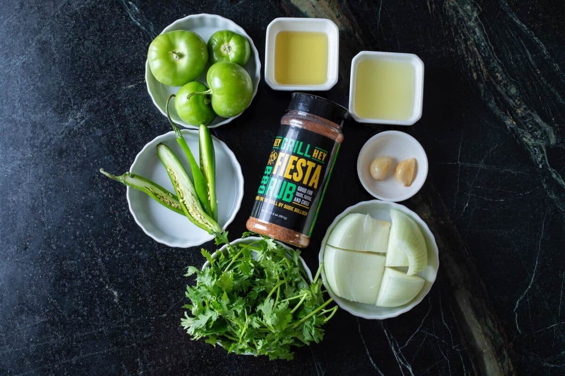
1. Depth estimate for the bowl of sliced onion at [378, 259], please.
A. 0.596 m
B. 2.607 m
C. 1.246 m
A.
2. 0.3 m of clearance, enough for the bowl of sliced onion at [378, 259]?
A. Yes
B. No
A.
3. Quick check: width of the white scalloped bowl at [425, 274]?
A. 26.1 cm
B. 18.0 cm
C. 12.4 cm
C.
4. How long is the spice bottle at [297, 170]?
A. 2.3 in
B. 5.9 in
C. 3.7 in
B.
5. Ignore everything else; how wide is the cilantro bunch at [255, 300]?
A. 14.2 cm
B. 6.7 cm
A.
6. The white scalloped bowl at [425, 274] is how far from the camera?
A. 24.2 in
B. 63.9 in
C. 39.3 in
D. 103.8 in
A.
